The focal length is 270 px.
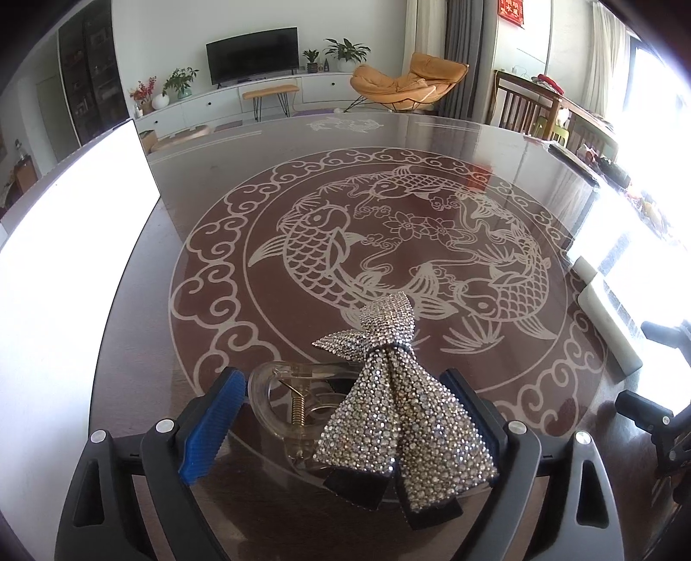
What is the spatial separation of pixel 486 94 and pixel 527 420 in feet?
8.74

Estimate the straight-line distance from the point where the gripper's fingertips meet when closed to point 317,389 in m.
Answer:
0.02

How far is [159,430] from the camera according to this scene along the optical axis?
0.06m

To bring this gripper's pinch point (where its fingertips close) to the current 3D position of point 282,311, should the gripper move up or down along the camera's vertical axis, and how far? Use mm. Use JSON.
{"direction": "up", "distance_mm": 28}

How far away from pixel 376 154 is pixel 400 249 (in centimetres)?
16.6

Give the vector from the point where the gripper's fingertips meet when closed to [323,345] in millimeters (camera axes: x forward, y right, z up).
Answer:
(-19, -6, 15)

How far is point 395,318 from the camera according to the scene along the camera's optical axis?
4.13 inches

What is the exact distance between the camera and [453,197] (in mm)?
220

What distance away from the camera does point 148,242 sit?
18.9cm

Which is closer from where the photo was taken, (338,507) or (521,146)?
(338,507)

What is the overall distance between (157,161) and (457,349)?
48.7 centimetres

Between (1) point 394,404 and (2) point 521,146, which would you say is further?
(2) point 521,146

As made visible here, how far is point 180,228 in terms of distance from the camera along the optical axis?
19.7 cm

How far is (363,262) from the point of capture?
0.17m

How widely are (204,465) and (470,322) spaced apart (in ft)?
0.48

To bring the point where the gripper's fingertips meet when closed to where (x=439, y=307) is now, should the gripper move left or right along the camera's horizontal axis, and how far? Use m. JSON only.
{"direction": "right", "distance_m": 0.059}

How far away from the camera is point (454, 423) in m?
0.06

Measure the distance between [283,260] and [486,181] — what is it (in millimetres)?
245

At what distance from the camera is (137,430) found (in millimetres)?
100

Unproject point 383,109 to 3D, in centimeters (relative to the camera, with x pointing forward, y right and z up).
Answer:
(181.1, 38.0, 161.5)

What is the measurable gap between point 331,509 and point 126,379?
0.13 metres

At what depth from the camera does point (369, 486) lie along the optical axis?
0.06 metres

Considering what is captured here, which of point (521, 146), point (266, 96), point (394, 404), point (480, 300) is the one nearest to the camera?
point (394, 404)

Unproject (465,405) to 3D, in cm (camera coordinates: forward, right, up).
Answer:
(7.8, 4.3, -3.6)

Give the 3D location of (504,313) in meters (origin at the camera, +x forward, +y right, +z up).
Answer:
(0.144, 0.103, -0.008)

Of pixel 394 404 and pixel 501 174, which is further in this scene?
pixel 501 174

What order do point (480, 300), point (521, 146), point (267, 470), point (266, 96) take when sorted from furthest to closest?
point (266, 96) → point (521, 146) → point (480, 300) → point (267, 470)
